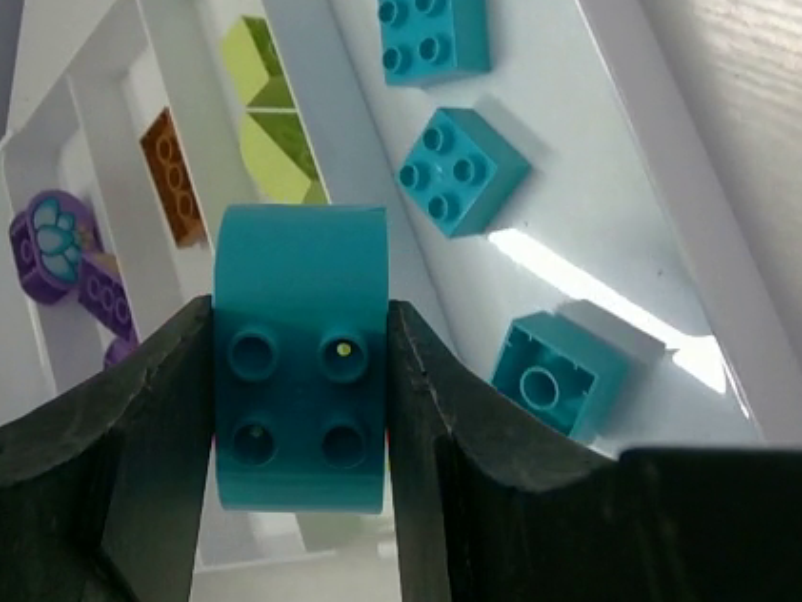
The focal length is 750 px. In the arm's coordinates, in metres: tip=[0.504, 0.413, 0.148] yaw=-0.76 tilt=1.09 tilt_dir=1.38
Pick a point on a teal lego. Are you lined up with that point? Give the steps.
Teal lego: at (303, 273)
Spot straight below the gripper: (591, 274)
Gap right in the picture ≈ 0.011 m (as if seen from straight overhead; perspective puts the point's pixel left of the landing spot)
Gap up in the picture ≈ 0.010 m
Picture right, in the arm's axes = (cos(yaw), sin(yaw)) = (cos(-0.76), sin(-0.76)) = (0.725, -0.689)
Picture up, in the arm's axes = (-sin(yaw), cos(yaw)) = (0.689, 0.725)
Move = gap right × picture right + gap up × picture up = 0.011 × (0.725, -0.689) + 0.010 × (0.689, 0.725) = (0.015, 0.000) m
Goal = tip + move = (0.504, 0.413) + (0.015, 0.000) = (0.519, 0.413) m
Length of the move = √(0.015² + 0.000²) = 0.015 m
Lined up (within 0.02 m)? 0.015 < 0.02, so yes
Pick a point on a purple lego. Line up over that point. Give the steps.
Purple lego: at (54, 231)
Spot straight below the gripper: (591, 274)
Gap right in the picture ≈ -0.311 m
Gap up in the picture ≈ 0.005 m
Picture right, in the arm's axes = (cos(yaw), sin(yaw)) = (cos(-0.76), sin(-0.76)) = (0.725, -0.689)
Picture up, in the arm's axes = (-sin(yaw), cos(yaw)) = (0.689, 0.725)
Move = gap right × picture right + gap up × picture up = -0.311 × (0.725, -0.689) + 0.005 × (0.689, 0.725) = (-0.222, 0.218) m
Goal = tip + move = (0.504, 0.413) + (-0.222, 0.218) = (0.282, 0.631) m
Length of the move = √((-0.222)² + 0.218²) = 0.311 m
Lined up before the move (within 0.02 m)? 0.311 ≥ 0.02, so no
